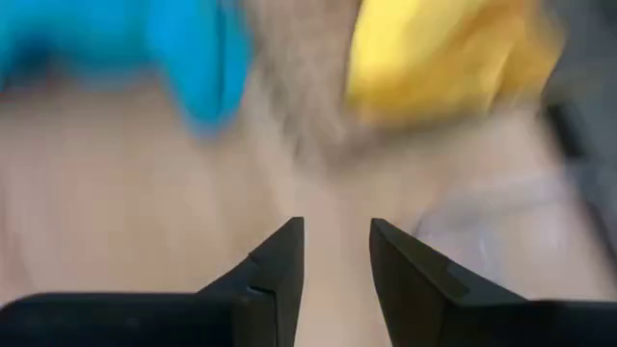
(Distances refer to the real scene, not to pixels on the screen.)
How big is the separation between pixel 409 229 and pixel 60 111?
30.5cm

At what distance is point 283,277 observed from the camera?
64 mm

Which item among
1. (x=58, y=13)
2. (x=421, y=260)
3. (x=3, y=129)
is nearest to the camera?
(x=421, y=260)

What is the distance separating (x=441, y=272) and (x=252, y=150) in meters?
0.218

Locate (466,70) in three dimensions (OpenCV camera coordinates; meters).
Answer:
(0.116, -0.078, 0.231)

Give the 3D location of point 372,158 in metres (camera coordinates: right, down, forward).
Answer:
(0.057, -0.015, 0.288)

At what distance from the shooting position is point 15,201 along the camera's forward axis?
22.6 cm

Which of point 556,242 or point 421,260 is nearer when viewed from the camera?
point 421,260

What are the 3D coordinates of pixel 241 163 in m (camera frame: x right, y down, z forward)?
(-0.059, -0.010, 0.263)

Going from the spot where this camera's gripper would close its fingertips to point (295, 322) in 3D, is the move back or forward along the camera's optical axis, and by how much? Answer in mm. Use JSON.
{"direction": "back", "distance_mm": 26}

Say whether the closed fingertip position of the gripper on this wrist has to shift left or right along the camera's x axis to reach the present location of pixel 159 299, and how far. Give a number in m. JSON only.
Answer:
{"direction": "left", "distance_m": 0.027}

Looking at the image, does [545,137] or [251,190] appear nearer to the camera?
[251,190]

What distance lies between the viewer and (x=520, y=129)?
0.327 meters

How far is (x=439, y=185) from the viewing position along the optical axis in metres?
0.295

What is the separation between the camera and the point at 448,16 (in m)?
0.249

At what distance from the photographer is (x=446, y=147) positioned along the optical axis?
30.5cm

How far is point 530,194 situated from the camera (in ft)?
1.026

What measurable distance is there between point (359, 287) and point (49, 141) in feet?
0.890

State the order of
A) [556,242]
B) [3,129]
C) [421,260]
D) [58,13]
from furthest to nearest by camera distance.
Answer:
1. [556,242]
2. [3,129]
3. [58,13]
4. [421,260]

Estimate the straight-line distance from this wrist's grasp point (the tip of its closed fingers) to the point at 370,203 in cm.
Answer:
17.4

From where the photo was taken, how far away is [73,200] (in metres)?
0.233

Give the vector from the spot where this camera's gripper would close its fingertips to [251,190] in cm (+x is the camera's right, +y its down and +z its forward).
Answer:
(-6.0, -0.6, 15.1)

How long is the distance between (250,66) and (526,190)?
0.978ft

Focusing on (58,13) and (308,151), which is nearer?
(58,13)

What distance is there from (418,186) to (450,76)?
101 millimetres

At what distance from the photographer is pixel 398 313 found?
0.080 metres

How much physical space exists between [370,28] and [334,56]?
0.042 m
